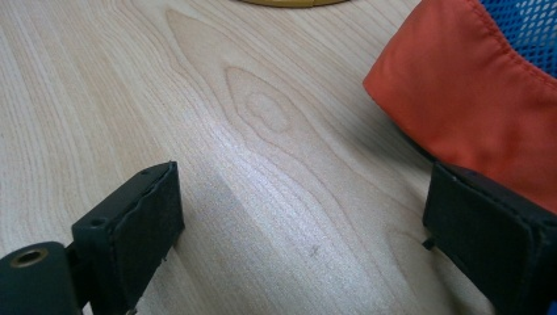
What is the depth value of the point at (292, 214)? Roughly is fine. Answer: ~10 centimeters
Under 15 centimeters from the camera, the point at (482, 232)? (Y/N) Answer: Y
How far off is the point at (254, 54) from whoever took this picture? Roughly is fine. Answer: ~14 centimeters
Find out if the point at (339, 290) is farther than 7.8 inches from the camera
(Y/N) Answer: N
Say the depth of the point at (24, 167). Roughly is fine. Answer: ~11 centimeters
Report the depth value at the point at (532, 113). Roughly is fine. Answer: ~8 centimeters
